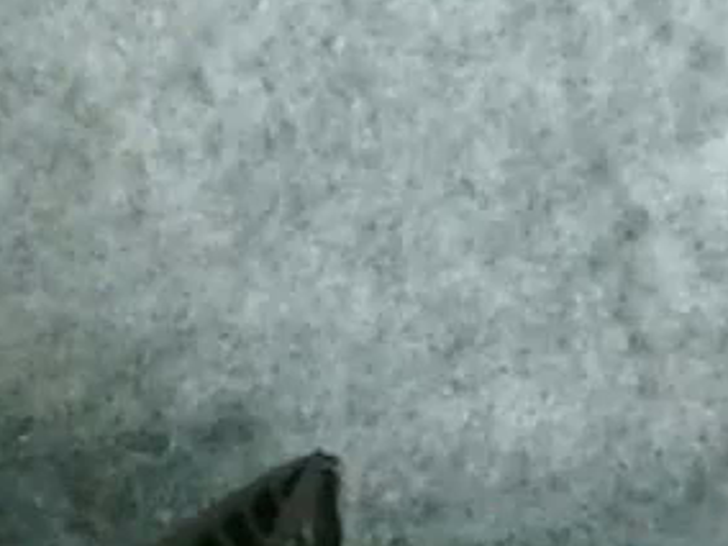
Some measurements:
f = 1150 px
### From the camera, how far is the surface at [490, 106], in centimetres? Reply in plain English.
Its depth is about 14.0 cm.

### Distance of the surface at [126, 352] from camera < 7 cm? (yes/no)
no

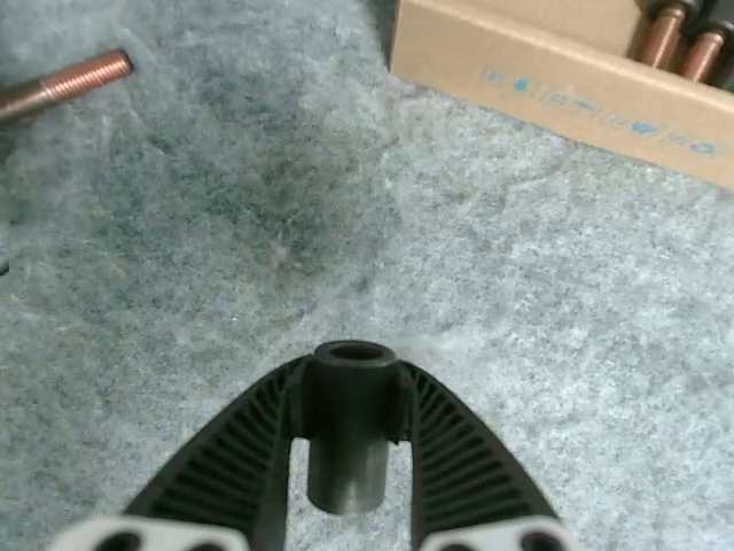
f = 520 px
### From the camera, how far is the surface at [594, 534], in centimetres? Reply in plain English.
Its depth is about 19.0 cm.

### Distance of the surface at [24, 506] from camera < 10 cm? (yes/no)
no

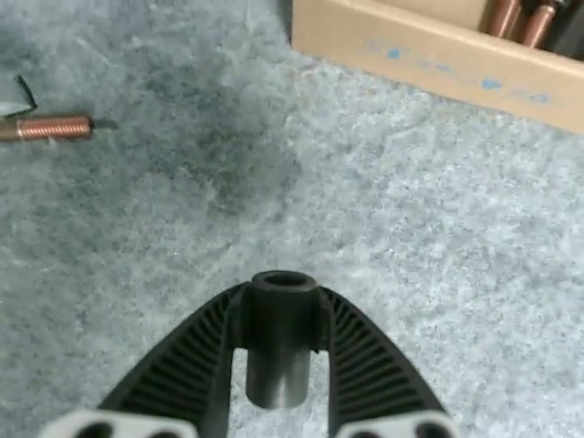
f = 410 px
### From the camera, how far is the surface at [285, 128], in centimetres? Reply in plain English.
Its depth is about 19.8 cm.

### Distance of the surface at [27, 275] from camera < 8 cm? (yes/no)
no

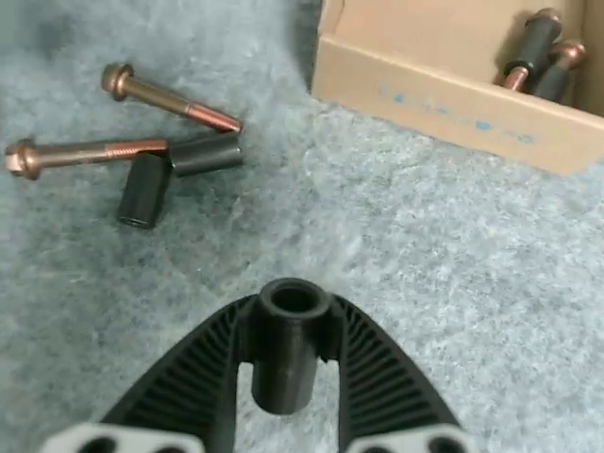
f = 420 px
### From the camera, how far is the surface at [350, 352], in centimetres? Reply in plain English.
Its depth is about 10.3 cm.

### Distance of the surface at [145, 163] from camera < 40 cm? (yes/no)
yes

